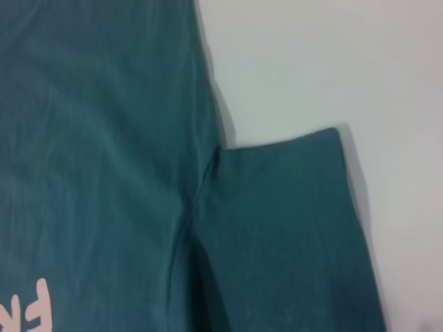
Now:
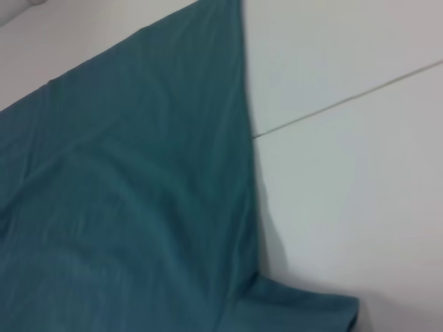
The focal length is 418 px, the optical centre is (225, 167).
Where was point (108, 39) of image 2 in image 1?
out of view
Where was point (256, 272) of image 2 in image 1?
[217, 148]
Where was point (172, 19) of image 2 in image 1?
out of view
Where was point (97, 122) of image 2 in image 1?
[15, 21]
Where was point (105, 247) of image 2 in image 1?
[42, 159]
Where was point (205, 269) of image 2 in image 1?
[157, 157]
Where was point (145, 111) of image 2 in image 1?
out of view
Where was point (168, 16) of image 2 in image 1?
out of view
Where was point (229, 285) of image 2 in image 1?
[186, 169]
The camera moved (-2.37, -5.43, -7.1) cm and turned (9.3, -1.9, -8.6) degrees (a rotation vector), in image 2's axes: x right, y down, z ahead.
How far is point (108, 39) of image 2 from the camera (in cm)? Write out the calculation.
Match in image 1: out of view, so can't triangulate
Depth ≈ 68.1 cm
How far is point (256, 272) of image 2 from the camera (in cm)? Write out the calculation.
Match in image 1: (217, 148)
Lens distortion: small
With the camera's turn undone = (217, 148) rotated by (-9.3, 1.9, 8.6) degrees = (229, 216)
Parallax in y = 216 − 272 = -56 px
Pixels from centre = 216 − 167 = 49 px
Depth = (focal length × move down − pixels from centre × move ahead) ÷ parallax = (418 × (-5.43) − 49 × (-7.1)) ÷ (-56) = (-2269.74 − (-347.9)) ÷ (-56) = -1921.84 ÷ (-56) = 34.3 cm
